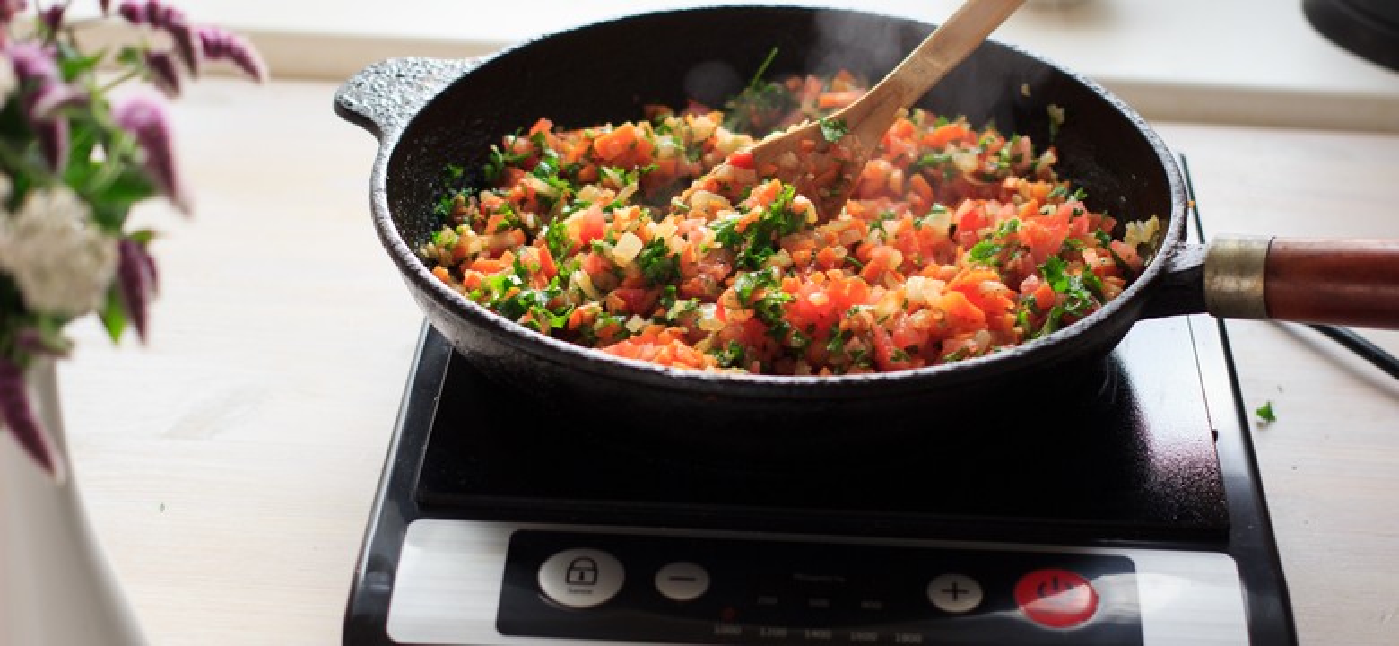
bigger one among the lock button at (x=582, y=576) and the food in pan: the food in pan
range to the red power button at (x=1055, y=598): 23.9in
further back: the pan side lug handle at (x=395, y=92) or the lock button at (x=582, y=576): the pan side lug handle
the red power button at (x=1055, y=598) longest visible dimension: 0.9in
